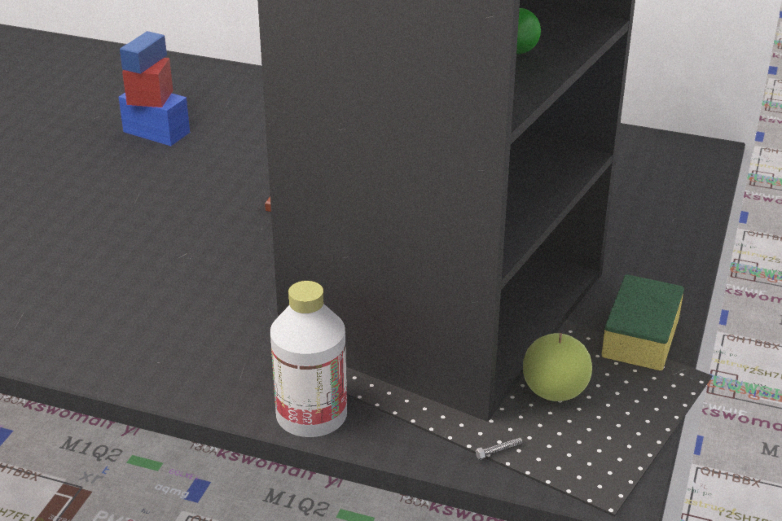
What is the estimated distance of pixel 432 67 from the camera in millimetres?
973

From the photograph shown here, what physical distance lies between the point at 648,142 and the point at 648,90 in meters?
0.07

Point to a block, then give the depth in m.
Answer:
(156, 120), 1.551 m

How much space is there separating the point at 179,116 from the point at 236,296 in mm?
354

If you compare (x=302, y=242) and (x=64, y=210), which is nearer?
(x=302, y=242)

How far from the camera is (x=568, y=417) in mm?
1147

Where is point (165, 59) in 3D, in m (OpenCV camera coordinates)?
(-0.281, -0.250, 1.547)

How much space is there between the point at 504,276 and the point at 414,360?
13.9 cm

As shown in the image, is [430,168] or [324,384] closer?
[430,168]

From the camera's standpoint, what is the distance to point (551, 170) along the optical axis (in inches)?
47.70

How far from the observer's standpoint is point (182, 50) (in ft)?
5.84

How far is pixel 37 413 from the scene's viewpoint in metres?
2.26

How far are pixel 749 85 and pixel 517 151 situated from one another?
1.436 ft

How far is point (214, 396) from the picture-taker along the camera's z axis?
3.852 feet

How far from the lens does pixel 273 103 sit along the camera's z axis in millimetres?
1080

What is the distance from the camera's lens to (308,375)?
1087 millimetres

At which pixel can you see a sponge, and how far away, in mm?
(643, 322), 1199 mm

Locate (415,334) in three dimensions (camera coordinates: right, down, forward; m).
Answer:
(0.022, 0.068, 1.134)

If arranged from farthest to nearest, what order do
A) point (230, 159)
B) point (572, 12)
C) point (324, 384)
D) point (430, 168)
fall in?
1. point (230, 159)
2. point (572, 12)
3. point (324, 384)
4. point (430, 168)
